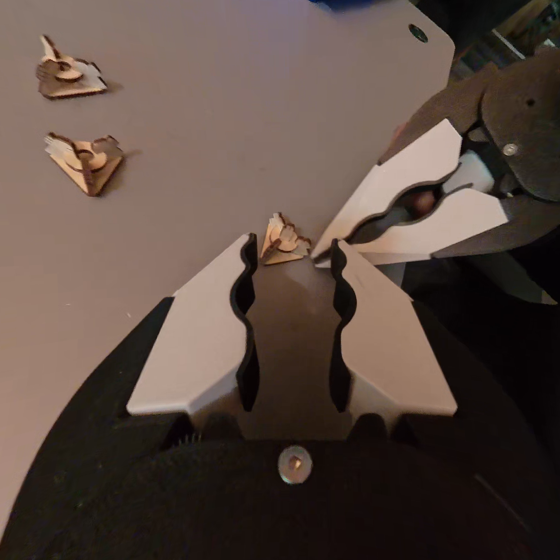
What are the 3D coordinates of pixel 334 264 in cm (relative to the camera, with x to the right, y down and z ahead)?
(2.5, -0.7, 12.8)

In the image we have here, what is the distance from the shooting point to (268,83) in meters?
0.229

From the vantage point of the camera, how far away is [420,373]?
0.069m

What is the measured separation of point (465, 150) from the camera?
15.3 centimetres

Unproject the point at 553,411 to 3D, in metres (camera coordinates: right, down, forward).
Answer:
(0.157, 0.075, 0.159)

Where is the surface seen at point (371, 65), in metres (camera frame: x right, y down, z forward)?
(0.102, -0.236, 0.299)

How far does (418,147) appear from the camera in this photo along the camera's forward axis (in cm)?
14.6

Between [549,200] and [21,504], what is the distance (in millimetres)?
202

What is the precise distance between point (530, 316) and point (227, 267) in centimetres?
26.1

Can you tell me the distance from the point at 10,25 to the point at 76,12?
4.0 cm

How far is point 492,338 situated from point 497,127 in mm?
167

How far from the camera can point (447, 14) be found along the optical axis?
4.354 ft

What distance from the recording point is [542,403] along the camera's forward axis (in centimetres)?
16.7

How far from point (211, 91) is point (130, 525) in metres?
0.235

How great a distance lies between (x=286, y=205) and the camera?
0.195 meters

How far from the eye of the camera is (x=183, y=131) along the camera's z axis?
7.30 inches

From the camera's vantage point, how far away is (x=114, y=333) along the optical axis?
0.136m

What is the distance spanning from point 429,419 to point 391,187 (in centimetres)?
12.5

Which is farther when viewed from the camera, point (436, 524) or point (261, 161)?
point (261, 161)
